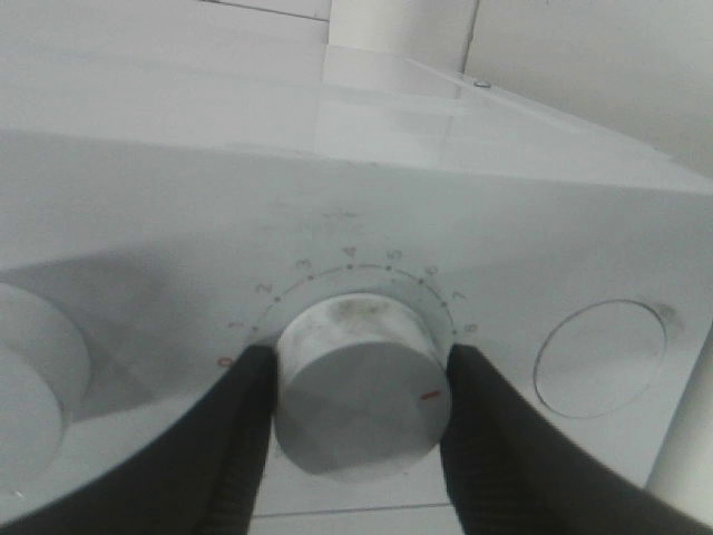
- How far apart, point to point, are the round white dial near (358, 396) and the round button near (602, 358) in millimetres? Tell me briefly.
- Estimated: 64 mm.
- How far apart, point to point, are the point at (660, 305) and the point at (259, 176) in millimetres? Tell me briefly.
- Estimated: 95 mm.
- How far apart, point to point, are the point at (630, 281) and the point at (645, 142) in millimetres? Tell me briefly.
- Estimated: 82 mm.
- How far apart, point to point, are the point at (248, 139) and the point at (564, 85) in millimetres? Tell me briefly.
- Estimated: 173 mm.
- Can you tell me which is farther away, the round white dial near (358, 396) or the round button near (602, 358)? Tell me briefly.
- Farther: the round button
- What distance is the point at (399, 249) from the camera at in millimetres? Answer in a sentence.
- It's roughly 111 mm from the lens.
- Is the point at (645, 142) set back farther from the camera than the point at (630, 281)?
- yep
